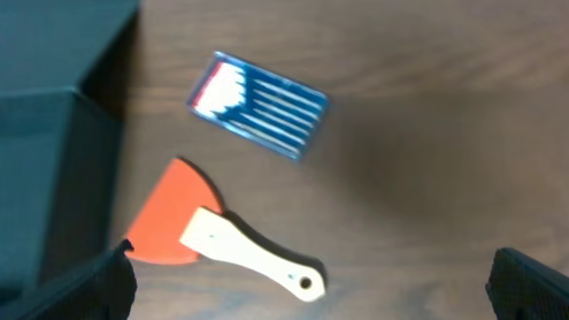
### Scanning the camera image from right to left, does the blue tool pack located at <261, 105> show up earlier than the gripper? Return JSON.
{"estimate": "no"}

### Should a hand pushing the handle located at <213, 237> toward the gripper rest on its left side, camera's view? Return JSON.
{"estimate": "yes"}

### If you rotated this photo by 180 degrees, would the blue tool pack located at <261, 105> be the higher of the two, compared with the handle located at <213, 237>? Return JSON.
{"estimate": "no"}

